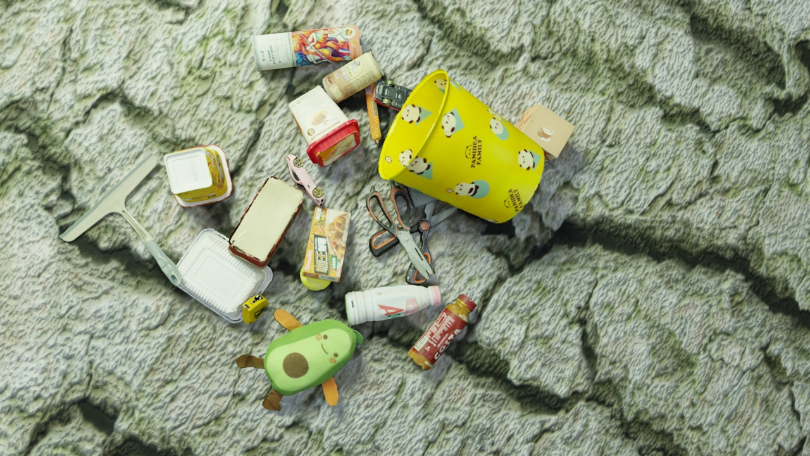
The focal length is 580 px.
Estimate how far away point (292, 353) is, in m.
1.126
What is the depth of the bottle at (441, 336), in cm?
122.2
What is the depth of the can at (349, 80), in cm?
118.0
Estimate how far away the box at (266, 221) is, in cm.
114.1
